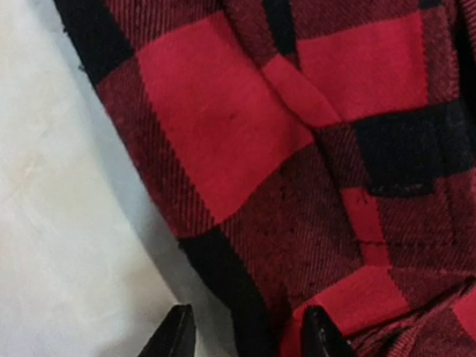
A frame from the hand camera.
[request] Would the fingers be to the right of the plaid cloth seen at 348,52 in this picture? Return JSON.
[reply] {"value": false}
[request] Which vertical direction in the image leads the gripper away from the plaid cloth seen at 348,52? Return JSON.
[reply] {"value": "down"}
[request] Would a 2.3 in forward shift leave the gripper's fingertips beyond the plaid cloth seen at 348,52? Return JSON.
[reply] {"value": true}
